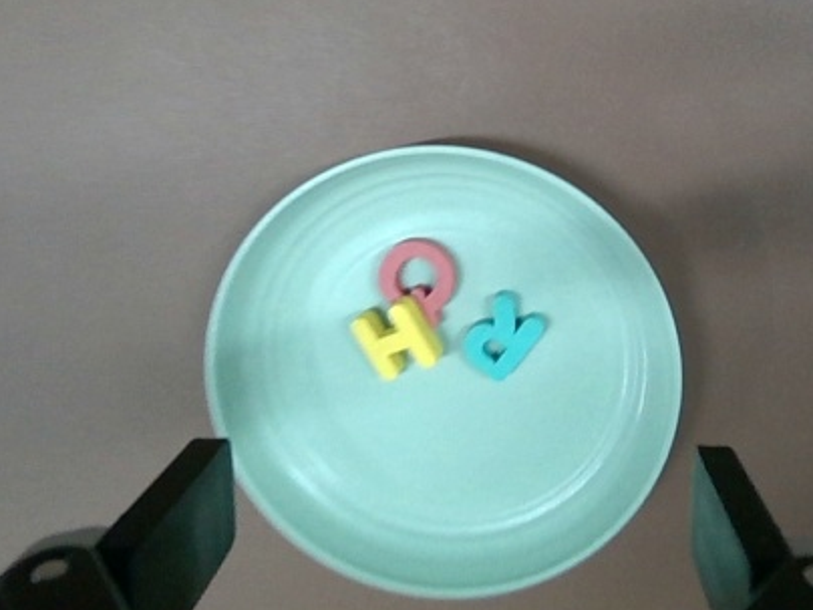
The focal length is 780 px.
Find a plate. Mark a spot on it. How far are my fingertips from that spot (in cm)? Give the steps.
Where the fingertips would meet: at (464, 484), depth ≈ 16.4 cm
Plate: at (441, 482), depth ≈ 35.4 cm
Ahead = object depth - fingertip depth = 35.4 - 16.4 = 19.0 cm
Right of the fingertips ≈ -2.2 cm
Down from the fingertips ≈ 7.1 cm
Straight-line distance = √(ahead² + right² + down²) = √(19.0² + (-2.2)² + 7.1²) = 20.4 cm
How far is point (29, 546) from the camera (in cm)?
37.6
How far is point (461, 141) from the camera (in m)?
0.335
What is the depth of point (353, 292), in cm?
34.2
